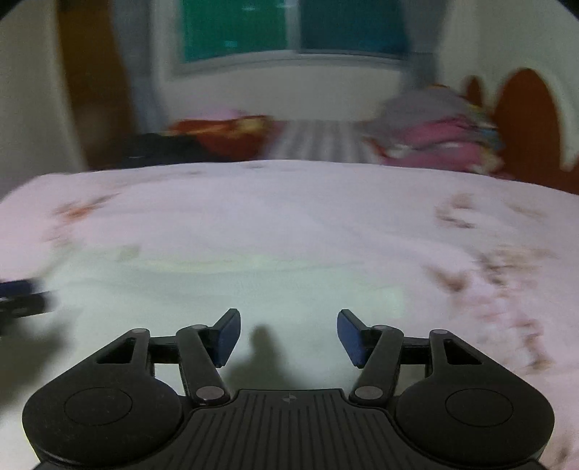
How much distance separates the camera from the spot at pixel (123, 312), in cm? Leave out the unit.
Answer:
20.2
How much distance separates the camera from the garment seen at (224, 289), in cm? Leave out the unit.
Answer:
22.2
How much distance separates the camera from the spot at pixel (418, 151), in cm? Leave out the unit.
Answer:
99.9
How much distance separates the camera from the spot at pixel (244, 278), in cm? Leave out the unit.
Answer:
23.0
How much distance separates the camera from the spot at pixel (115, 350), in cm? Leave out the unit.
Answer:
7.1
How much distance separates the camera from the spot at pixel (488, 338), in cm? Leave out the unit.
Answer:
17.1
